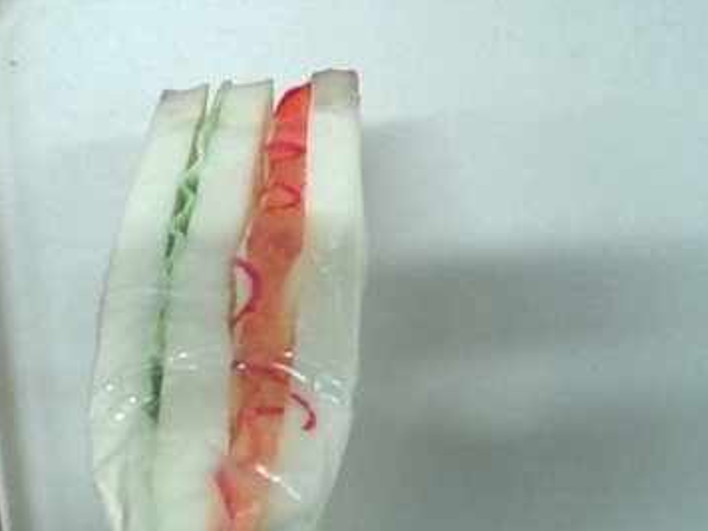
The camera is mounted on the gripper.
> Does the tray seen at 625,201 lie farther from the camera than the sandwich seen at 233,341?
yes
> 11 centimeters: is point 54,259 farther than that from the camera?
yes
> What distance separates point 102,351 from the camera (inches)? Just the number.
5.5
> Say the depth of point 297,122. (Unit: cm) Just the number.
17.6
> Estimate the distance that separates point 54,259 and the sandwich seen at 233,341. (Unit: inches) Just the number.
5.0
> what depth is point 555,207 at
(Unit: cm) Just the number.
24.9
